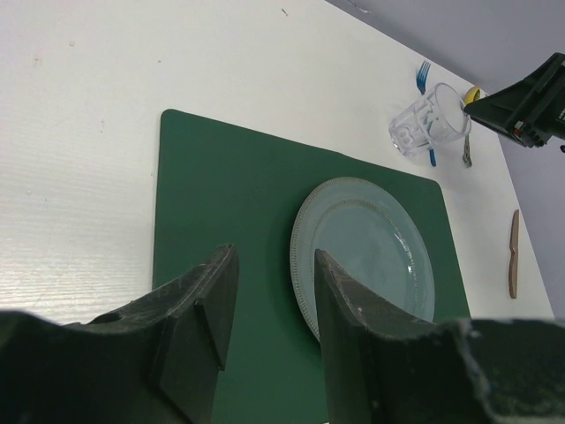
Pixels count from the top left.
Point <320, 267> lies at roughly 12.3 centimeters from the camera.
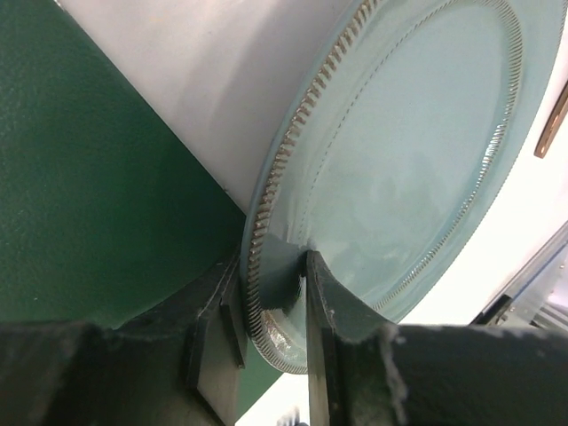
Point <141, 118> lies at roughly 9.0 centimeters from the camera.
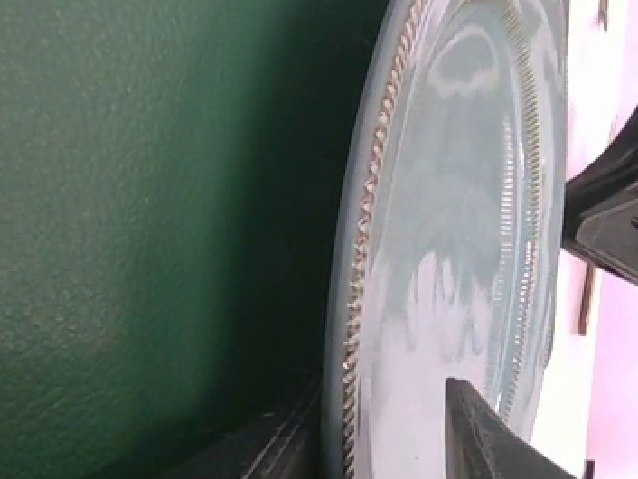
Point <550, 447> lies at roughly 50.2 centimeters from the camera.
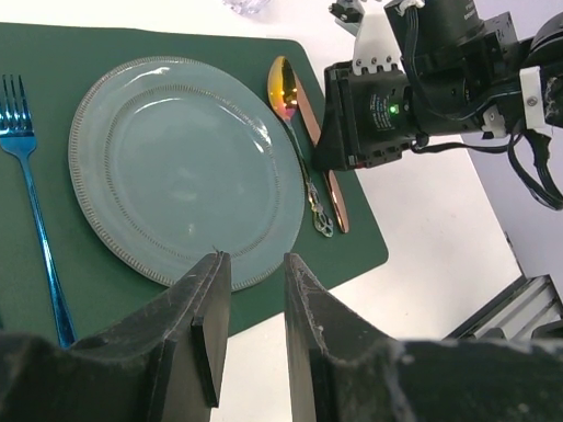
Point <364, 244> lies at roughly 49.3 centimeters from the camera.
